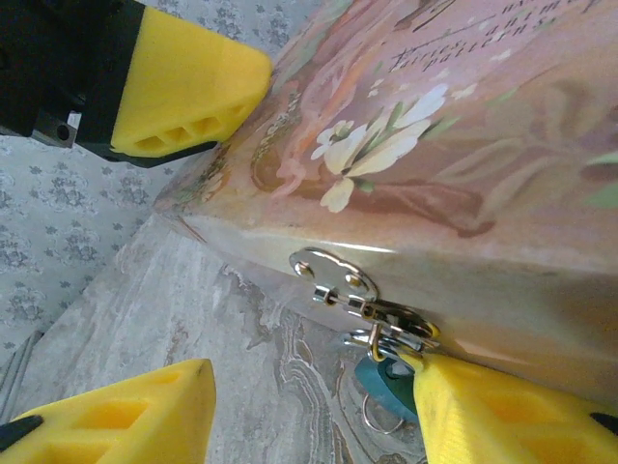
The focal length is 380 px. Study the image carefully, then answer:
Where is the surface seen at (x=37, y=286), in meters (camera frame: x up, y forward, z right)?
(-0.078, 0.528, -0.387)

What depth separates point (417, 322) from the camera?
0.078 metres

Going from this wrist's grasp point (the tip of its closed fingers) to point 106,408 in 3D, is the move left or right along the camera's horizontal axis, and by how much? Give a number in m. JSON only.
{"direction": "left", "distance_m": 0.040}

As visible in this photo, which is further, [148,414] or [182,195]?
[182,195]

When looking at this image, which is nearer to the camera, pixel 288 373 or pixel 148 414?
pixel 148 414

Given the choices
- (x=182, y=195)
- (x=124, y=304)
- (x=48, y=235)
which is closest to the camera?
(x=182, y=195)

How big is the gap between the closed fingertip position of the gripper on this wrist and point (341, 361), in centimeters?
6.5

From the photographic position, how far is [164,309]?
30.2cm

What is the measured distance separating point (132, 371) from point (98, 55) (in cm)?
22.5

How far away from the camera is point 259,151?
0.393ft

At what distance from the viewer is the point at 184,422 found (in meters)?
0.074

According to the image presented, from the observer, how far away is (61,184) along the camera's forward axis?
0.511m

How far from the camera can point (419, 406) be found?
9.0cm

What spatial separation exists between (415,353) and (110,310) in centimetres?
38.9

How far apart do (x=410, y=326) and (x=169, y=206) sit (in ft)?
0.353

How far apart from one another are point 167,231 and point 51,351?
0.652ft

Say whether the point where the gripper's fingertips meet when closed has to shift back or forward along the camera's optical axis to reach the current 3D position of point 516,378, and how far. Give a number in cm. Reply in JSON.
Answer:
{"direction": "back", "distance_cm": 1.9}

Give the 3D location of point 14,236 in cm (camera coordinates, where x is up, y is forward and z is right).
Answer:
(-0.7, 50.3, -39.9)

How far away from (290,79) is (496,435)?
5.18 inches

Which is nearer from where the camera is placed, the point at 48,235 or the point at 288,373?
the point at 288,373

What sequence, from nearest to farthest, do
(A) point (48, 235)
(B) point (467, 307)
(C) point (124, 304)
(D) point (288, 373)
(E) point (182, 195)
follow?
(B) point (467, 307) → (E) point (182, 195) → (D) point (288, 373) → (C) point (124, 304) → (A) point (48, 235)

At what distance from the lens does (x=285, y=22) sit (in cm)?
59.8

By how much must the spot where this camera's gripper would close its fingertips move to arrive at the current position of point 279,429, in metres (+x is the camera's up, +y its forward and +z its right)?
(-0.046, 0.060, -0.014)

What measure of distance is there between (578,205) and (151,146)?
136 millimetres

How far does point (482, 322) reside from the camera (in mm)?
62

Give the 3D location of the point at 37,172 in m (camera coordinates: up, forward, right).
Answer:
(0.078, 0.495, -0.363)

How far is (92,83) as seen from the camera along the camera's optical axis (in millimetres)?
124
